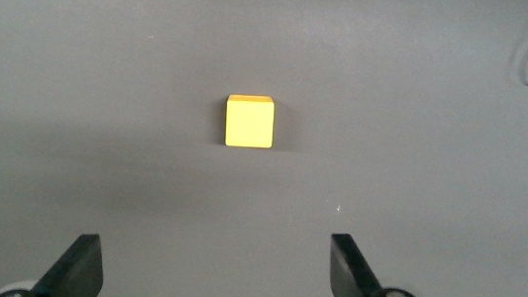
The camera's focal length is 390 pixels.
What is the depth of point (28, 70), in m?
0.467
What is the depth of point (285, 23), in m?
0.455
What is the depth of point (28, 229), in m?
0.500
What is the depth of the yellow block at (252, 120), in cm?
41.5
